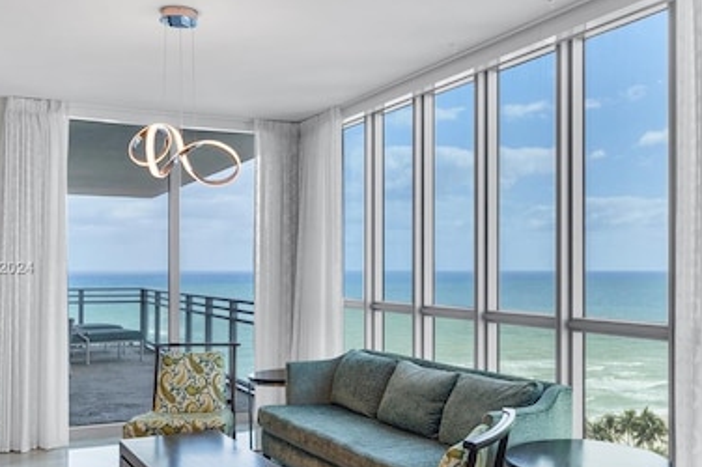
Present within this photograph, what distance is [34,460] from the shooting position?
18.5ft

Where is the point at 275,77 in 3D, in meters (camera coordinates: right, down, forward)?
(-0.52, -1.08, 5.38)

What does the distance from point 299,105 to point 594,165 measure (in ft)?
9.89

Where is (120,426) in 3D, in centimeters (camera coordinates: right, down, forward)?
(-196, 165, 650)

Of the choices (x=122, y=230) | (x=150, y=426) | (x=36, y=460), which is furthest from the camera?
(x=122, y=230)

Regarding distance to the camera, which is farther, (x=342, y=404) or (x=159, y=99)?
(x=159, y=99)

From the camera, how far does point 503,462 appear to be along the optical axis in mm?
2714

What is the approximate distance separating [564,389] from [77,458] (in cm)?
377

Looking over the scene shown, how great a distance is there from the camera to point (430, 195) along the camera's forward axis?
5336mm

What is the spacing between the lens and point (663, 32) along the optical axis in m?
3.64

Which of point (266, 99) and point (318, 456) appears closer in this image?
point (318, 456)

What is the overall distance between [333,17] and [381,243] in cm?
236

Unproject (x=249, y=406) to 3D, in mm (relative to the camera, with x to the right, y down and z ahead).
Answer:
(-868, 1484, 6491)

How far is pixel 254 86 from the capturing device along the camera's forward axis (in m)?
5.66

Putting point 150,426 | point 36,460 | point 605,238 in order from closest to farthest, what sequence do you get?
point 605,238 → point 150,426 → point 36,460

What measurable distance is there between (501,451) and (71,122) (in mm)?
5107

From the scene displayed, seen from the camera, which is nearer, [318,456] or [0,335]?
[318,456]

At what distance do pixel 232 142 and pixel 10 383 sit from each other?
279 cm

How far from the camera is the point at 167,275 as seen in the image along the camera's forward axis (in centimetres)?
676

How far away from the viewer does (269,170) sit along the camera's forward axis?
22.6 ft

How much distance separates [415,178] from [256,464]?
8.24ft

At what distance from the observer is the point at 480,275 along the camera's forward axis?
464cm

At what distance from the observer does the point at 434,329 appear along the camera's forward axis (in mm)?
5258
